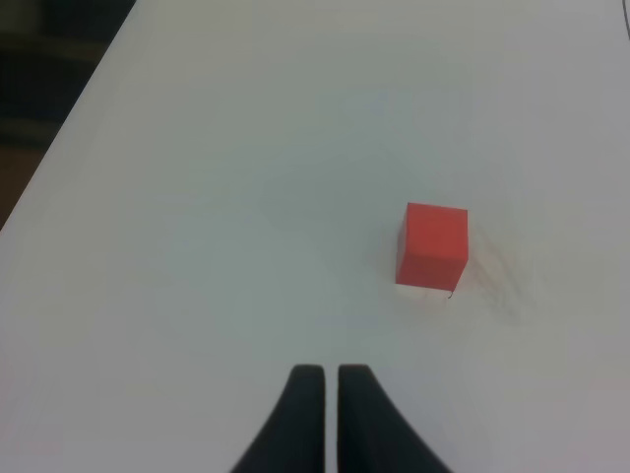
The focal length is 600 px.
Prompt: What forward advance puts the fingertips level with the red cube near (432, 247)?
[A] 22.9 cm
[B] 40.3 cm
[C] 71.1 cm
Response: A

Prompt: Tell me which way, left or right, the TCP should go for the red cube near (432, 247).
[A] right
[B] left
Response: A

